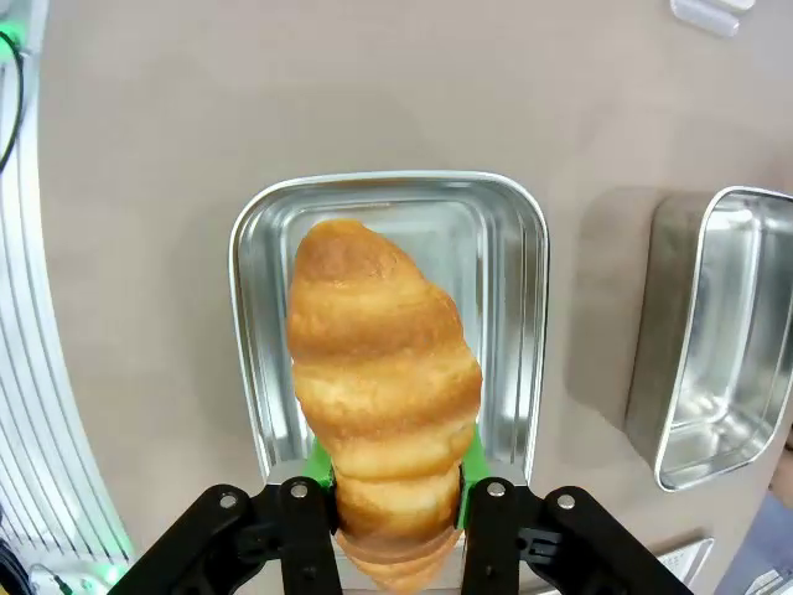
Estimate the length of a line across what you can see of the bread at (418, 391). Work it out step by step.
Actual size ≈ 4.4 cm
Edges: (308, 423), (479, 374)
Size in the image = sqrt((479 - 308)^2 + (423 - 374)^2) = 178 px
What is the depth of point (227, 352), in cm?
23.2
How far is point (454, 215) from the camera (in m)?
0.220
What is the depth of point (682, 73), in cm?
21.3
